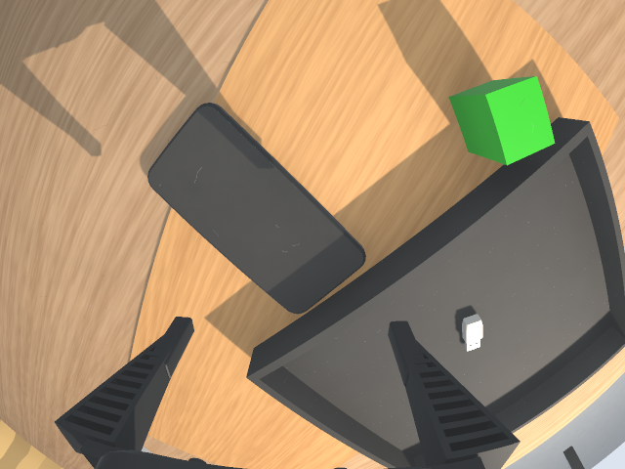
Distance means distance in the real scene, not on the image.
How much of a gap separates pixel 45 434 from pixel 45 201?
0.52 meters

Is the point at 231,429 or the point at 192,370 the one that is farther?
the point at 231,429

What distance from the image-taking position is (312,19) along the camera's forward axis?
0.16 m

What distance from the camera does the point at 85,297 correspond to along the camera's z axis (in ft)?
0.78

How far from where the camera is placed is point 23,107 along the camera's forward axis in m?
0.17

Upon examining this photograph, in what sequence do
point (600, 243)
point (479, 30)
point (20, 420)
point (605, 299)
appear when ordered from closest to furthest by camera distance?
point (479, 30), point (600, 243), point (605, 299), point (20, 420)

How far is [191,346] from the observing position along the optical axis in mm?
247

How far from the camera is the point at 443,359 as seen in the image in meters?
0.24

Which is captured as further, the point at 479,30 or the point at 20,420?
the point at 20,420

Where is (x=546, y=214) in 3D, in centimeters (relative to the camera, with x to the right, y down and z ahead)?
(17.3, -1.5, 19.5)

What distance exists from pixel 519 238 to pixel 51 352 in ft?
1.58

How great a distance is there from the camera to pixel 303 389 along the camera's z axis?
247mm

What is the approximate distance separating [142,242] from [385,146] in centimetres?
18.3

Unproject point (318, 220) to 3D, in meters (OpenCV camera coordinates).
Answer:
(0.004, -0.009, 0.195)

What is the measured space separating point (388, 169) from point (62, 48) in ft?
0.83

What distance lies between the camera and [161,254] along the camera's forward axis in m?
0.22

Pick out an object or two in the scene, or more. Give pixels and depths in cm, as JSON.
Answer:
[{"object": "tray", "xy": [501, 276], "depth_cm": 21.4}, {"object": "USB stick", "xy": [472, 331], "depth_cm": 22.0}, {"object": "block", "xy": [504, 119], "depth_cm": 13.1}, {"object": "phone", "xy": [254, 210], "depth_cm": 19.4}]

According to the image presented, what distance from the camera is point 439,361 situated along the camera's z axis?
0.802 ft
